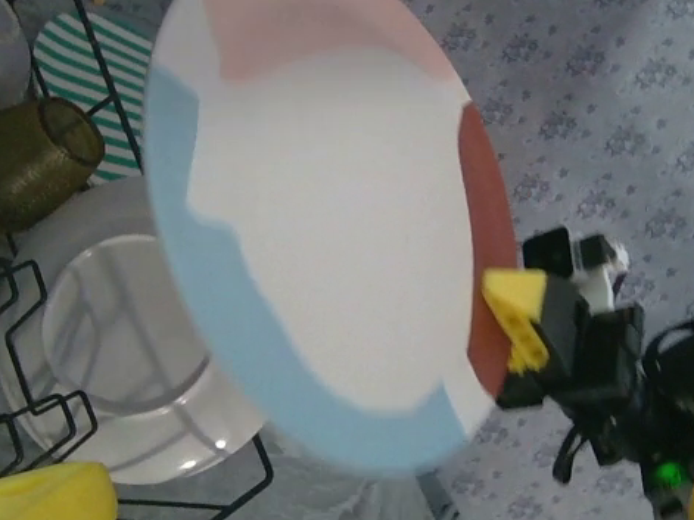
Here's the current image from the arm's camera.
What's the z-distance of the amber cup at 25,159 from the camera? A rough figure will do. Close to 37 centimeters.
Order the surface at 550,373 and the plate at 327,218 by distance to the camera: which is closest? Going with the plate at 327,218.
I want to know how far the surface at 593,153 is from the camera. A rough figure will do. I'd estimate 73 centimeters.
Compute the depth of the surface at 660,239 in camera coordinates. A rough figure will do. It's about 70 centimeters away.
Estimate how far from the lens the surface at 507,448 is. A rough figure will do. The camera is 80 centimeters from the surface at 507,448.
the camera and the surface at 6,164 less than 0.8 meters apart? Yes.
